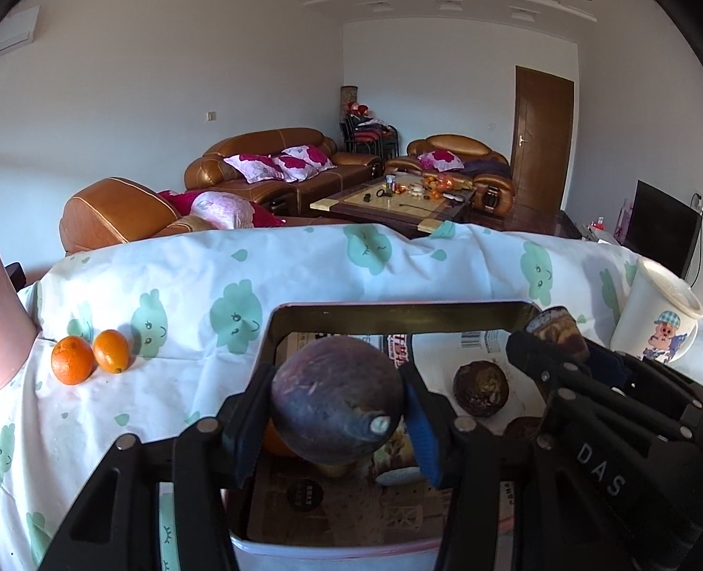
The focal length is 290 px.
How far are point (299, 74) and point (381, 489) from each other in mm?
4092

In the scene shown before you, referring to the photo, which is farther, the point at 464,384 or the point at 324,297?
the point at 324,297

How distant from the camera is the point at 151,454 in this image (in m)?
0.059

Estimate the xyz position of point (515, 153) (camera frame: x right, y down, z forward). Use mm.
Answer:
(2365, -1903, 3361)

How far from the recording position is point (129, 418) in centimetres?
14.5

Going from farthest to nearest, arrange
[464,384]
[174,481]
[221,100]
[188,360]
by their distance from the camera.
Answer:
[221,100]
[188,360]
[464,384]
[174,481]

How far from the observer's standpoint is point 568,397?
65 millimetres

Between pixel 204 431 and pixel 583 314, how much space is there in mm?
337

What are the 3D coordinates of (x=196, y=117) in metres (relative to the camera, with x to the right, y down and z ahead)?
(-1.387, -1.562, 2.043)

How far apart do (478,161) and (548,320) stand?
365.8 cm

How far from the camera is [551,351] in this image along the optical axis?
4.20 inches

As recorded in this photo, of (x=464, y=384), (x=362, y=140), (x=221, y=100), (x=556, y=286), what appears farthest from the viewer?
(x=362, y=140)

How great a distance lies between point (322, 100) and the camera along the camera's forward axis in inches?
139.35

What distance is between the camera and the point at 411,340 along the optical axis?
0.216m

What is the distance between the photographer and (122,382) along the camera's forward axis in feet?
0.563

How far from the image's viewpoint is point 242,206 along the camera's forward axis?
4.105 ft

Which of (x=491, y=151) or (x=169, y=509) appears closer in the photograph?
(x=169, y=509)

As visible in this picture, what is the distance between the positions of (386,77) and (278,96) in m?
1.828

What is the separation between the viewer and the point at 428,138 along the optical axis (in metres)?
3.508

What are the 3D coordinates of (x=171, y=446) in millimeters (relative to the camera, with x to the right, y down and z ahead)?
(-53, 48, 64)

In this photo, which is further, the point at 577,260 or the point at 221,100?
the point at 221,100

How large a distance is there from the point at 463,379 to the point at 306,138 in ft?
11.451

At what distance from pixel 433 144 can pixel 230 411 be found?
4.090 meters
